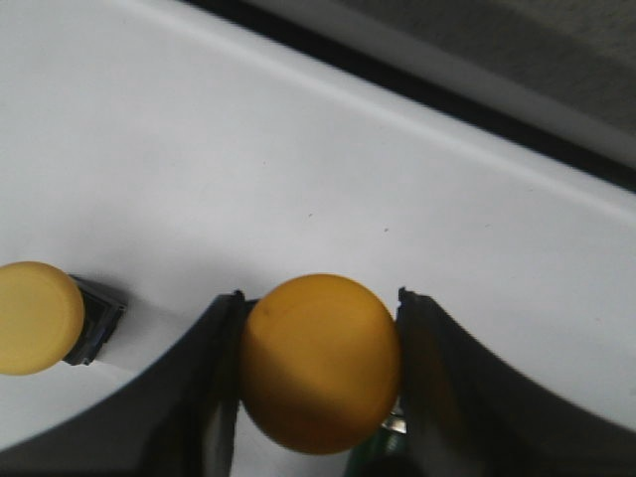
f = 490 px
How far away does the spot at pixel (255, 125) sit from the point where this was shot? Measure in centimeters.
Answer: I'd say 26.8 cm.
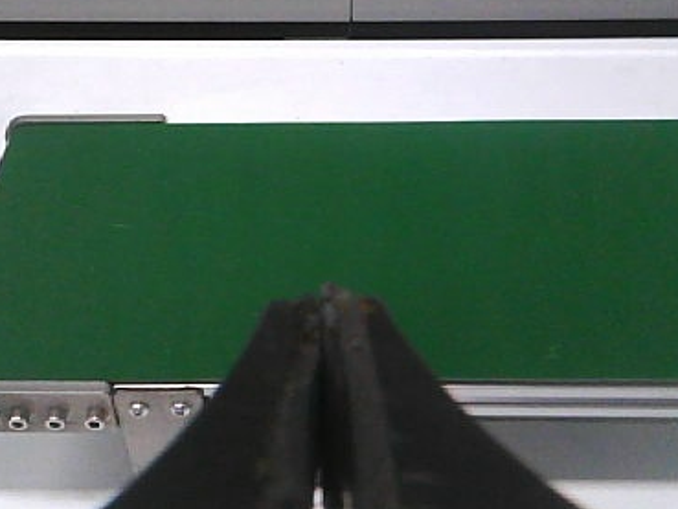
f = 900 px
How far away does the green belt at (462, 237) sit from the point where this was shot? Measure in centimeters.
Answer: I'd say 39.2 cm.
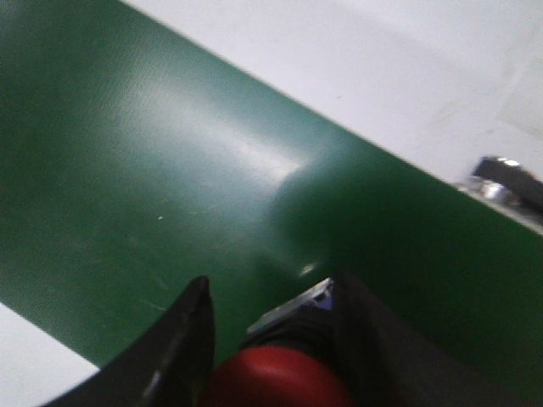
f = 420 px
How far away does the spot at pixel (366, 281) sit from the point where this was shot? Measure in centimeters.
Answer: I'd say 17.7 cm.
